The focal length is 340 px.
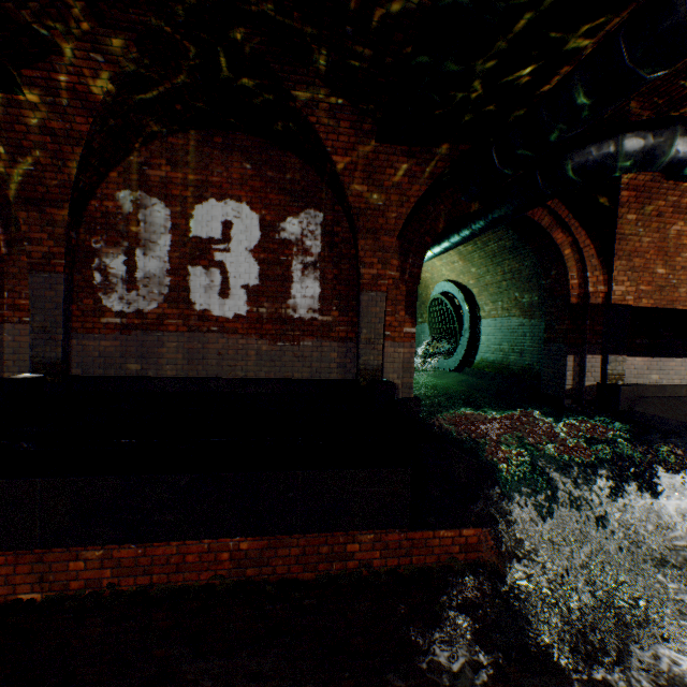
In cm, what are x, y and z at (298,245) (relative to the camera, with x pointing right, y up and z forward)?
(-77, 169, 592)

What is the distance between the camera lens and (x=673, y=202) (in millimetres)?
6137

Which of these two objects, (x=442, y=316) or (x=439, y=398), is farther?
(x=442, y=316)

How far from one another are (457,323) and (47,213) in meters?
10.8

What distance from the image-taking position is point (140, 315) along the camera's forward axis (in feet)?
18.2

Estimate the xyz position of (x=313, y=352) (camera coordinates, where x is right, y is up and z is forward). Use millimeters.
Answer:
(-517, -160, 6020)

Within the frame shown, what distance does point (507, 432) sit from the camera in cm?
638

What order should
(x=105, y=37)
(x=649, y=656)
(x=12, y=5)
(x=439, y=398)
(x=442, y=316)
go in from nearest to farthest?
(x=12, y=5), (x=105, y=37), (x=649, y=656), (x=439, y=398), (x=442, y=316)

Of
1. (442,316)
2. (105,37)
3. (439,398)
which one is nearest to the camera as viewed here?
(105,37)

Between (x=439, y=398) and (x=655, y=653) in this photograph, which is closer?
(x=655, y=653)

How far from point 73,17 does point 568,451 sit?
8481mm

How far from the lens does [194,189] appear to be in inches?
221

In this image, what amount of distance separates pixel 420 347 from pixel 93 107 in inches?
553

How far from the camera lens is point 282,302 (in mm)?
5902

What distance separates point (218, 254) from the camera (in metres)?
5.71

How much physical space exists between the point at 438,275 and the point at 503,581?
1065cm

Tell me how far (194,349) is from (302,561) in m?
3.60

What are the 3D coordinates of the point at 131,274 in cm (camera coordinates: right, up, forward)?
(-340, 111, 550)

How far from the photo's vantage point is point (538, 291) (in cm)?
859

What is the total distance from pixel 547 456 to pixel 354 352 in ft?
11.4

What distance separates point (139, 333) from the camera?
5.55 m

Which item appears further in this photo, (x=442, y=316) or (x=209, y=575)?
(x=442, y=316)

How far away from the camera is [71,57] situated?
3955 millimetres
